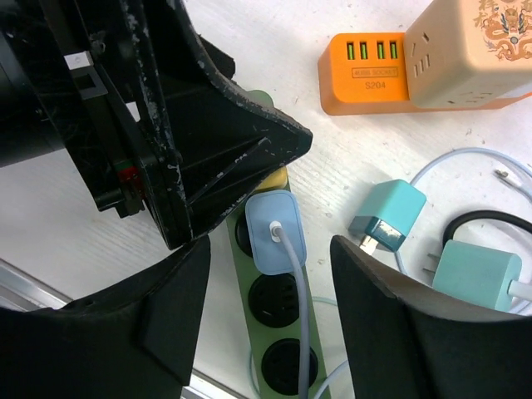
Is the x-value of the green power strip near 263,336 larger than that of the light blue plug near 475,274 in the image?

no

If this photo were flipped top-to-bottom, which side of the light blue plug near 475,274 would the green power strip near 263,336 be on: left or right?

left

